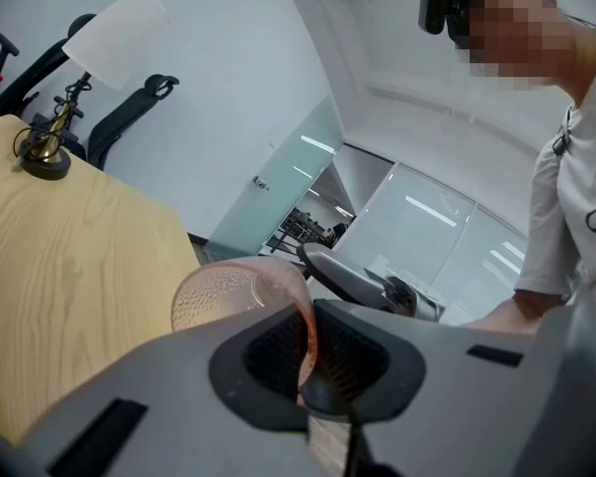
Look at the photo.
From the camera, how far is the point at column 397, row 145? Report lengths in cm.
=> 199.2 centimeters.
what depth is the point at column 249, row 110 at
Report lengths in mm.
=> 1314 millimeters.
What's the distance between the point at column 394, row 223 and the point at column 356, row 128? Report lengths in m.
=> 1.641 meters.
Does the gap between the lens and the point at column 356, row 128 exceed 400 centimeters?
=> No.
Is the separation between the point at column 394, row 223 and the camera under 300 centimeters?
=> Yes.
